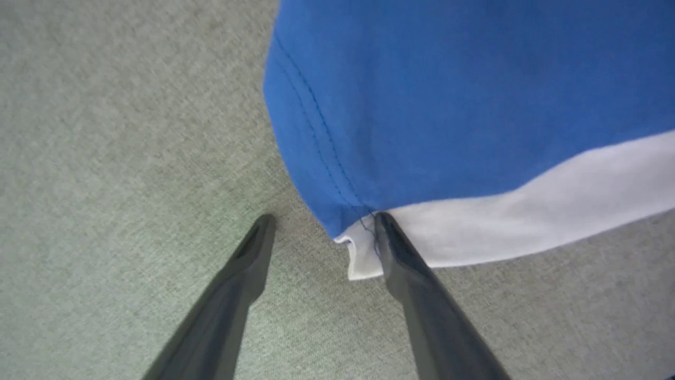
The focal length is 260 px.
Measured from the camera, the surface at column 521, row 221 is 4 in away.
From where the picture was taken, the surface at column 335, row 225 is about 4 in away.
The surface at column 90, row 139 appears at a camera distance of 4 in.
In this image, the depth of the surface at column 100, row 252 is roughly 5 in.
The camera's distance to the surface at column 324, row 57 comes out to 3 in.
The distance from the camera to the surface at column 175, row 279 is 5 in.
The depth at the surface at column 268, row 40 is 3 in.
